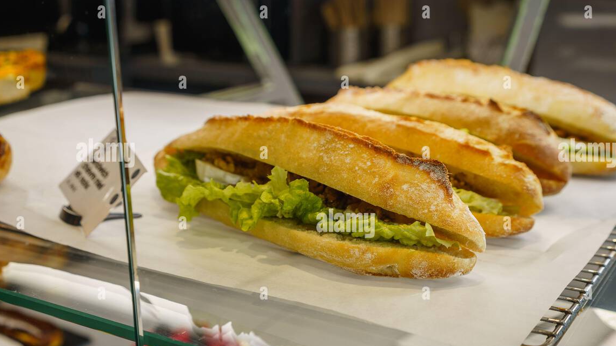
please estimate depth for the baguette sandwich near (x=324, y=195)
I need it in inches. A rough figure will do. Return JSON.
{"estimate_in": 25}

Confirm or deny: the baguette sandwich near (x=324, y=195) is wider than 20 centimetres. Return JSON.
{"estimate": false}

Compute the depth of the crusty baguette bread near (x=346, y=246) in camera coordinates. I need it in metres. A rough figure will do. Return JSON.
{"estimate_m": 0.58}

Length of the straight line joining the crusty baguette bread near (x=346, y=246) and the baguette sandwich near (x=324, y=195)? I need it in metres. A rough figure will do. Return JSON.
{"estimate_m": 0.06}

